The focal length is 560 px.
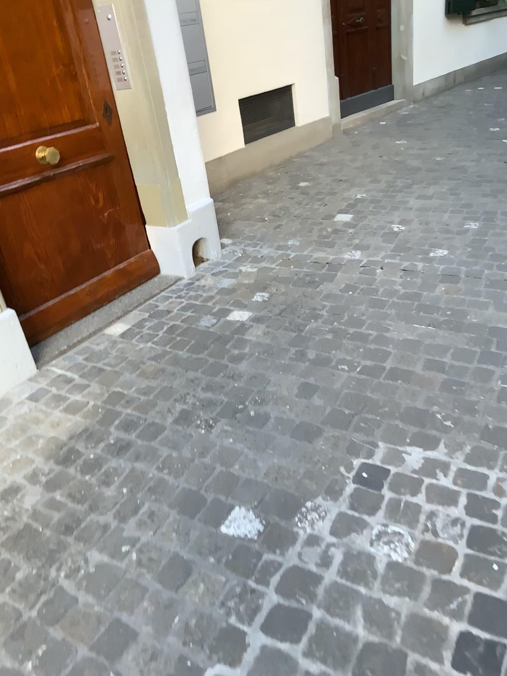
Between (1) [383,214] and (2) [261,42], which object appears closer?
(1) [383,214]

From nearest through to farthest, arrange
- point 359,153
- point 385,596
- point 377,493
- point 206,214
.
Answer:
1. point 385,596
2. point 377,493
3. point 206,214
4. point 359,153

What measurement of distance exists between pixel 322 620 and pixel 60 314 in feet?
6.44

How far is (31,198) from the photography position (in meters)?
2.54

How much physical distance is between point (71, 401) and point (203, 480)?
0.77 m

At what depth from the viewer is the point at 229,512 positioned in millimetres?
1648

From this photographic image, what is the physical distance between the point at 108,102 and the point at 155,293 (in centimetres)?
98

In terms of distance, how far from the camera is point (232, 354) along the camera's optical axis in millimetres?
2424

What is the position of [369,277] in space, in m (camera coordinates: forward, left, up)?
(2.90, -0.61, 0.28)

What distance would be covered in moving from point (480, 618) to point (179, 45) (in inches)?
113

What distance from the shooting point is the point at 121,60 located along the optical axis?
268 cm

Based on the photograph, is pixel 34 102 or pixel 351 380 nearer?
pixel 351 380

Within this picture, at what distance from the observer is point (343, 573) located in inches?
56.1

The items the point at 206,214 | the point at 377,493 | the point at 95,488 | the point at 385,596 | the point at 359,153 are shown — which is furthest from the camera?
the point at 359,153

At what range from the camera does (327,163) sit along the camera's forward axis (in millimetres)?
4789

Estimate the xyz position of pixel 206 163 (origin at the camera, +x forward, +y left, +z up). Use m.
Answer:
(4.47, 0.37, 1.33)

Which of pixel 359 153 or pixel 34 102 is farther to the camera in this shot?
pixel 359 153

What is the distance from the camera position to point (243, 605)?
54.5 inches

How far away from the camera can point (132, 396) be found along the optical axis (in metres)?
2.24

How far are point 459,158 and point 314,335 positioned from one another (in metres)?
2.92

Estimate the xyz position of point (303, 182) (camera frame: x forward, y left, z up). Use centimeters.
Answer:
(443, -41, 117)

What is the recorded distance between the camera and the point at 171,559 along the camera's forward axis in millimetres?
1530

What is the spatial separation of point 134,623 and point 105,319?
1.72 metres
